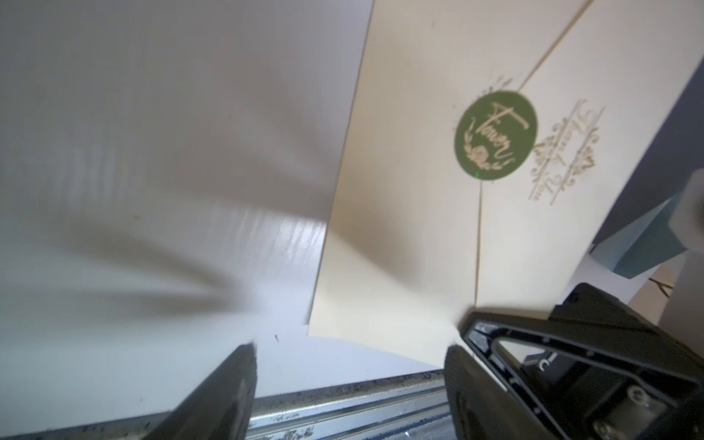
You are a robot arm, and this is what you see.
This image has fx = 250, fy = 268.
The round green sticker has a width of three centimetres.
From the lens, the round green sticker is about ten centimetres away.
